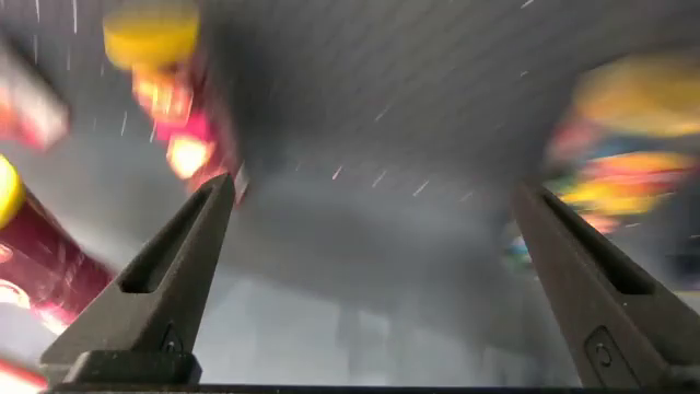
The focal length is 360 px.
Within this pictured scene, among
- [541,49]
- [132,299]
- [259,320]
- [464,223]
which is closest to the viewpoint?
[132,299]

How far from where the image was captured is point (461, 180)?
42.4cm

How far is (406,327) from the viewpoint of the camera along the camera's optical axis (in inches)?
14.14

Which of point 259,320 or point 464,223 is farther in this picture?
point 464,223

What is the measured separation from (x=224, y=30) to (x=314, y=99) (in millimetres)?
111

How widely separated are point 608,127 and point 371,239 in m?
0.259

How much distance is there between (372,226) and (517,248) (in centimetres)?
16.7

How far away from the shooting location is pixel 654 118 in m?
0.237

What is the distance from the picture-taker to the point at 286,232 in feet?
1.438

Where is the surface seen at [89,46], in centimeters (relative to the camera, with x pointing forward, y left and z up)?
(41.5, 30.5, 17.6)

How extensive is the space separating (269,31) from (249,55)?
0.037m

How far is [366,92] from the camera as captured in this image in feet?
1.201

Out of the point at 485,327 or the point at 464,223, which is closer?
the point at 485,327

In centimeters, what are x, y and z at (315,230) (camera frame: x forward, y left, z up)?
(44.1, 4.1, -4.1)

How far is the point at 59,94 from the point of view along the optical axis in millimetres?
484

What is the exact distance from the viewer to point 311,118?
410 mm

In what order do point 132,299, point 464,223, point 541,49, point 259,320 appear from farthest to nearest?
point 464,223, point 259,320, point 541,49, point 132,299

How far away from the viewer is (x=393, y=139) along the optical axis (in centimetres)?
40.4

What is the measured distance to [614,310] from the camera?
0.074m

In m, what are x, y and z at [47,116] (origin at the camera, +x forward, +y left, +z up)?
(0.481, 0.410, 0.109)

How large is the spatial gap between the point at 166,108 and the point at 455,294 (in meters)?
0.343

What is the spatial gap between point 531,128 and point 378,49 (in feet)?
0.559

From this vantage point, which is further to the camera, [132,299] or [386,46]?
[386,46]
